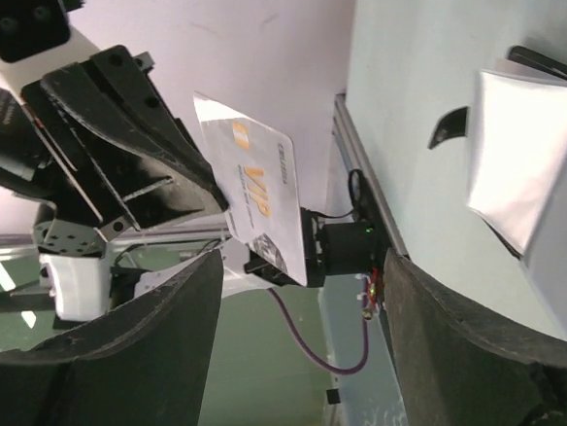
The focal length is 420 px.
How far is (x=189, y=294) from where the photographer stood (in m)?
0.106

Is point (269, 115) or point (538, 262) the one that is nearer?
point (538, 262)

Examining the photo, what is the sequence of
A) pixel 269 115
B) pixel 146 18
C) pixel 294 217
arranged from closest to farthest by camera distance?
1. pixel 294 217
2. pixel 146 18
3. pixel 269 115

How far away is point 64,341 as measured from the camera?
7.5 centimetres

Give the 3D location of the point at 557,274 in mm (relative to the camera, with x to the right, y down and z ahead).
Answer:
(126, 28, 184)

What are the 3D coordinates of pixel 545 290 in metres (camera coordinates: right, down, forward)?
(0.126, 0.037, 0.193)

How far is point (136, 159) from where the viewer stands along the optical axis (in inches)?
9.69

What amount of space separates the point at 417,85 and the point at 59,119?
28.4 centimetres

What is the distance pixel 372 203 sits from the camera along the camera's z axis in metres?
0.503

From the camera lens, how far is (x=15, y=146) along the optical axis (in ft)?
0.937

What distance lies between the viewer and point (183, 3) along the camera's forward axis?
23.09 inches

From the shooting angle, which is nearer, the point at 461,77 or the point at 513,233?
the point at 513,233

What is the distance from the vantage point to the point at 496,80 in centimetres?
20.0

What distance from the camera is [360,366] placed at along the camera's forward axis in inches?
24.32

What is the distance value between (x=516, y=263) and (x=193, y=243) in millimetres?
589

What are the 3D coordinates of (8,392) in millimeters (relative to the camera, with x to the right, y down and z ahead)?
(-30, 20, 47)

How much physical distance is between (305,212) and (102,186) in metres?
0.270

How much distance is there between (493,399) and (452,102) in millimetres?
283

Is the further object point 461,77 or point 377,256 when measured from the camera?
point 377,256

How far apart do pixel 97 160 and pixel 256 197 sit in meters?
0.112

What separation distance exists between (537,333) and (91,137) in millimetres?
236

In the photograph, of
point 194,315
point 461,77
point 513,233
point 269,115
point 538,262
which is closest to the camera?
point 194,315

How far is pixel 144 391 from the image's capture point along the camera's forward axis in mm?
77
